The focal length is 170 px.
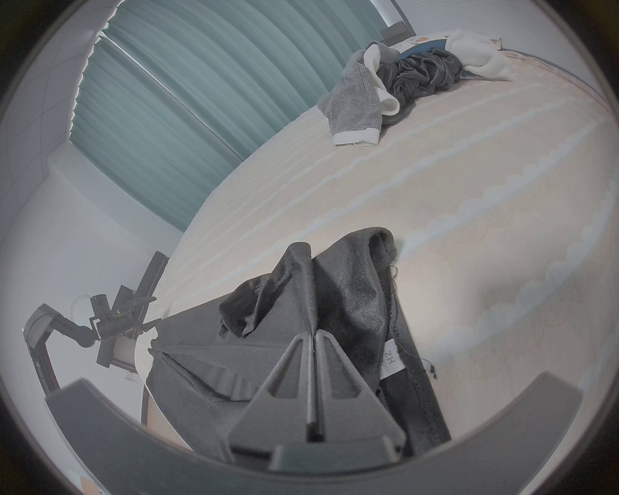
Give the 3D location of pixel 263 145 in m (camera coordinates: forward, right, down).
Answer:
(1.021, -0.312, -0.704)

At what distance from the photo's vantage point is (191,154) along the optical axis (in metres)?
1.368

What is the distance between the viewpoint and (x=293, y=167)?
14.04 inches

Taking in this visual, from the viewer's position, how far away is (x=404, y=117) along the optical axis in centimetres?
21.5

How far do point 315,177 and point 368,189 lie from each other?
4.60 inches

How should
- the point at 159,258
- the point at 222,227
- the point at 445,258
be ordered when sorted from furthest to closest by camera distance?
the point at 159,258
the point at 222,227
the point at 445,258

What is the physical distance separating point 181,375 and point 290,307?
0.762 feet

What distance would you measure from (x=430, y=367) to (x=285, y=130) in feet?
3.654

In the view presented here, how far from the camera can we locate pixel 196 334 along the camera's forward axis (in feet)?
0.690

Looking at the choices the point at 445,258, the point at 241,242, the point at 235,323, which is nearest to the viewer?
the point at 445,258

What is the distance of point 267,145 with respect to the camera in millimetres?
890

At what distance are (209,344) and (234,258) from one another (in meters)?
0.150

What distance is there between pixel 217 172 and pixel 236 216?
1.571 m

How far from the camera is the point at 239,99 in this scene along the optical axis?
104.2 centimetres

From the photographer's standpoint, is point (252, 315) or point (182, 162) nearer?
point (252, 315)

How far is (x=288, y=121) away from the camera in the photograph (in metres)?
1.232

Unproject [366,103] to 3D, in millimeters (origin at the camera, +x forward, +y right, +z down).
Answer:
(204, 91, -226)

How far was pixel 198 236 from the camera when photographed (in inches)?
25.02

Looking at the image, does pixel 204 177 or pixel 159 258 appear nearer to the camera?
pixel 204 177

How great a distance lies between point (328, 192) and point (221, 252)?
0.266 metres

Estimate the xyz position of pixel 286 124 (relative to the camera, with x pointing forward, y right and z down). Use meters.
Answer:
(1.245, -0.200, -1.071)

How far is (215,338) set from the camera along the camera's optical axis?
180 mm

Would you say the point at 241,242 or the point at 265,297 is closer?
the point at 265,297
